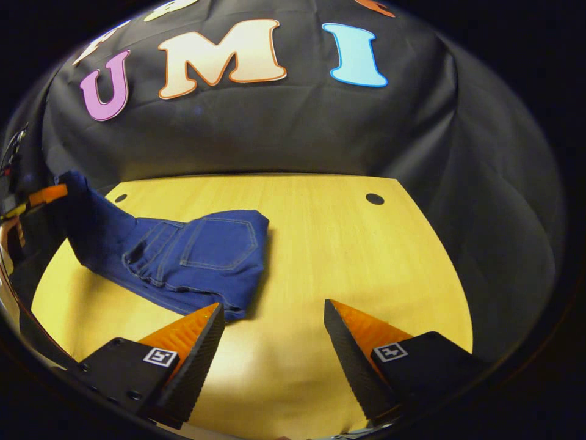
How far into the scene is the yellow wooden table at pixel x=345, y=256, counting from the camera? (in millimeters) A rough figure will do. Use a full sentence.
Relative to the camera, the yellow wooden table at pixel x=345, y=256 sits at a depth of 374 millimeters.

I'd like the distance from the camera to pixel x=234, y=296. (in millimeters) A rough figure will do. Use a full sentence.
Along the camera's viewing axis, pixel x=234, y=296 is 248 millimeters out.

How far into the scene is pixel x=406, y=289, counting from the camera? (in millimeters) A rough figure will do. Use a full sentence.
Seen from the camera, pixel x=406, y=289 lies at a depth of 311 millimeters.

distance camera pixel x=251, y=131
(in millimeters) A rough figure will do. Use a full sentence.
The range from the camera to pixel x=251, y=131 is 476 millimeters.

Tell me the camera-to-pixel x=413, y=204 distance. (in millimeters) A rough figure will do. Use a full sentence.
Along the camera's viewing axis, pixel x=413, y=204 is 527 millimeters out.

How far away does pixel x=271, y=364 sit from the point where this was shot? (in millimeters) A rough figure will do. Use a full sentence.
Relative to the camera, pixel x=271, y=364 sits at a depth of 208 millimeters.

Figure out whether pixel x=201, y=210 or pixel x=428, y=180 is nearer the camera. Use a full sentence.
Between pixel x=428, y=180 and pixel x=201, y=210, the one that comes first in depth is pixel x=201, y=210.

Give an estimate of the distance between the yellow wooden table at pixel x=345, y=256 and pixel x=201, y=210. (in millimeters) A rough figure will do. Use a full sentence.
Measured in 3D, the distance from the yellow wooden table at pixel x=345, y=256 to pixel x=201, y=210 is 374 millimeters.

